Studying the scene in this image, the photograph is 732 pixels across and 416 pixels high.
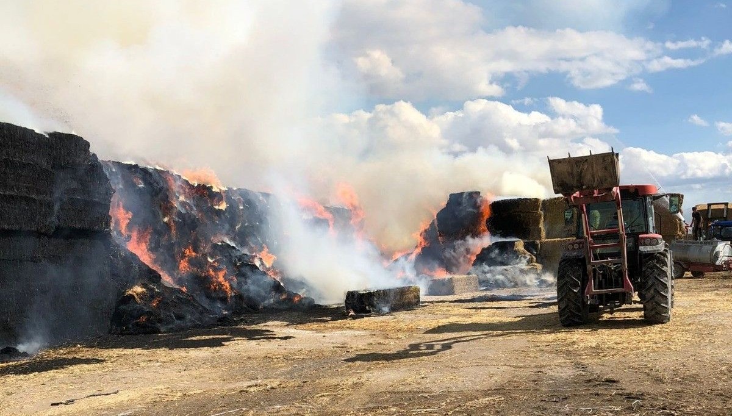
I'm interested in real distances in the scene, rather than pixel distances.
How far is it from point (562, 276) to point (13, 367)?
10.5 m

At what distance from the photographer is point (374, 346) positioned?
1170 cm

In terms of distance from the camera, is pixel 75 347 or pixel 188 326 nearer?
pixel 75 347

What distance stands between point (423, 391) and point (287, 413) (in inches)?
64.2

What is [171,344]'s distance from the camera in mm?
12938

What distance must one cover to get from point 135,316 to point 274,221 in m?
16.4

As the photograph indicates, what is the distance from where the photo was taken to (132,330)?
1497 centimetres

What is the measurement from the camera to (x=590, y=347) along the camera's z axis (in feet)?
31.2

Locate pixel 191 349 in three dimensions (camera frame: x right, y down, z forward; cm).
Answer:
(-356, 287, 1226)

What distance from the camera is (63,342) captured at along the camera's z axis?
1355 centimetres

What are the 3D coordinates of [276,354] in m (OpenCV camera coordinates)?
(-1.68, 2.73, 11.24)

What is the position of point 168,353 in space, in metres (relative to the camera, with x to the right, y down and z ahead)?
(-3.87, 2.84, 11.77)

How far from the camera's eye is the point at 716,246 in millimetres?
24625

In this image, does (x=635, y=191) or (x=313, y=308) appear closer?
(x=635, y=191)

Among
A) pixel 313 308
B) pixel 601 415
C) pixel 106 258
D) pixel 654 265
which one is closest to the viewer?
pixel 601 415

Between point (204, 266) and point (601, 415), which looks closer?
point (601, 415)

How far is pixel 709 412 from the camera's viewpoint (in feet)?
18.2

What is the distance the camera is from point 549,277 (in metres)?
28.7

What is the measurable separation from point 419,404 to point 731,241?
25680mm

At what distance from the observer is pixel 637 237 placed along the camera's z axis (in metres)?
12.6

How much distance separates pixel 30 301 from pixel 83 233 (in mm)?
2310

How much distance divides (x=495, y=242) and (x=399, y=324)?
16.7 meters

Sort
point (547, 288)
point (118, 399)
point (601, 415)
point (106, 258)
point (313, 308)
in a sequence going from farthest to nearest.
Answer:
point (547, 288) → point (313, 308) → point (106, 258) → point (118, 399) → point (601, 415)
